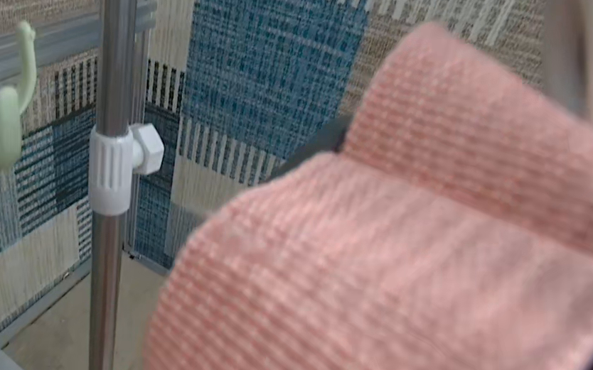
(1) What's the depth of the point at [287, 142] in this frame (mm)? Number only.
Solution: 663
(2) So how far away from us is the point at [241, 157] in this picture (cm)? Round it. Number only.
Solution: 70
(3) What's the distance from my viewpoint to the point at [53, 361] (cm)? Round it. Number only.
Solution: 57
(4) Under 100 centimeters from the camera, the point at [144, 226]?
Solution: yes
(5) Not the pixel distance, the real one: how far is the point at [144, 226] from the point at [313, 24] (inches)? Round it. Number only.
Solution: 18
